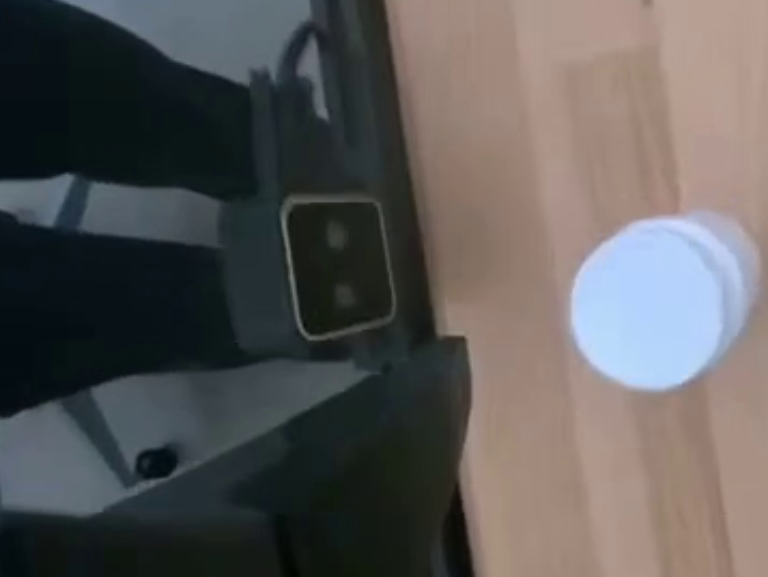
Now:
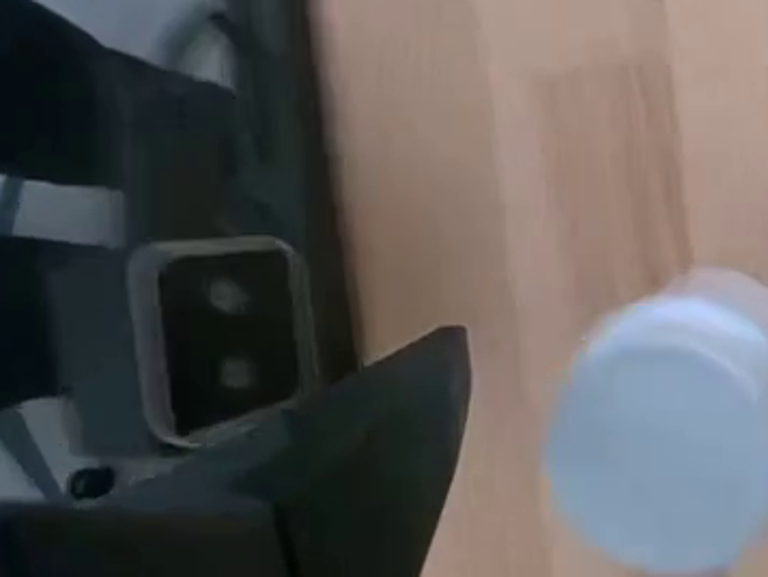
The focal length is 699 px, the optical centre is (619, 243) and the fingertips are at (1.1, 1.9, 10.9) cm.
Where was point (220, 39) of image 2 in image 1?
[315, 48]
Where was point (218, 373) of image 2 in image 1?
[333, 295]
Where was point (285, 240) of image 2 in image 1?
[374, 197]
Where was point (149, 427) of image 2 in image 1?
[297, 327]
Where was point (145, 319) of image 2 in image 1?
[286, 251]
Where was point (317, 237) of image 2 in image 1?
[396, 201]
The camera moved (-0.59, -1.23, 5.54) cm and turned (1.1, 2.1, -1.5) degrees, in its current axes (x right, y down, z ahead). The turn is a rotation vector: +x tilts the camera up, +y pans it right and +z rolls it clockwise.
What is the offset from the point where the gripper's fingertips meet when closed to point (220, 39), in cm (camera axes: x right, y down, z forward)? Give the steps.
In image 1: (315, 48)
Lens distortion: small
Corrected for the turn = (315, 48) rotated by (-1.1, -2.1, 1.5) degrees = (291, 51)
Shift in x = 291 - 220 = 71 px
Pixels from centre = 291 - 619 = -328 px
Depth = (focal length * move right - pixels from centre * move ahead) / shift = (699 * (-0.59) - (-328) * 5.54) / 71 = (-412.41 - (-1817.12)) / 71 = 1404.71 / 71 = 19.8 cm
Right of the camera ~ -11.4 cm
Down from the camera ~ -5.9 cm
Offset = (right, down, depth) - fingertips = (-11.4, -5.9, 19.8) - (1.1, 1.9, 10.9) = (-12.5, -7.8, 8.9) cm
Between the fingers? no
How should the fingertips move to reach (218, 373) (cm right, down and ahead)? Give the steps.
In image 1: (333, 295)
Lens distortion: small
Corrected for the turn = (333, 295) rotated by (-1.1, -2.1, 1.5) degrees = (301, 301)
Shift in x = 301 - 218 = 83 px
Pixels from centre = 301 - 619 = -318 px
Depth = (focal length * move right - pixels from centre * move ahead) / shift = (699 * (-0.59) - (-318) * 5.54) / 83 = (-412.41 - (-1761.72)) / 83 = 1349.31 / 83 = 16.3 cm
Right of the camera ~ -9.5 cm
Down from the camera ~ 3.1 cm
Offset = (right, down, depth) - fingertips = (-9.5, 3.1, 16.3) - (1.1, 1.9, 10.9) = (-10.6, 1.2, 5.4) cm
Between the fingers? no
